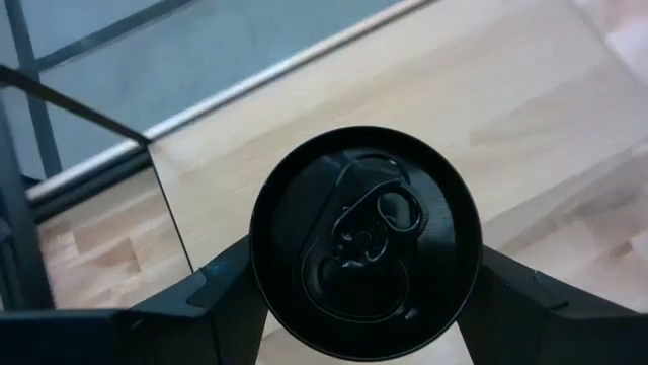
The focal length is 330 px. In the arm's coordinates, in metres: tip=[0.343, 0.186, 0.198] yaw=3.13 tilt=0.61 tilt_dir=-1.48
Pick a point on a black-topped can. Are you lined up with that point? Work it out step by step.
Black-topped can: at (365, 241)
Where the gripper would land if lowered vertically: (357, 242)
Offset right in the picture ≈ 0.001 m
Offset up in the picture ≈ -0.001 m
Picture right, in the arm's axes = (cos(yaw), sin(yaw)) = (cos(3.13), sin(3.13)) = (-1.000, 0.012)
Picture up, in the arm's axes = (-sin(yaw), cos(yaw)) = (-0.012, -1.000)
Move = offset right × picture right + offset up × picture up = 0.001 × (-1.000, 0.012) + (-0.001) × (-0.012, -1.000) = (-0.001, 0.001) m
Target = tip + move = (0.343, 0.186) + (-0.001, 0.001) = (0.342, 0.187) m
Length of the move = √((-0.001)² + 0.001²) = 0.001 m
Lined up (within 0.02 m)? 0.001 < 0.02, so yes
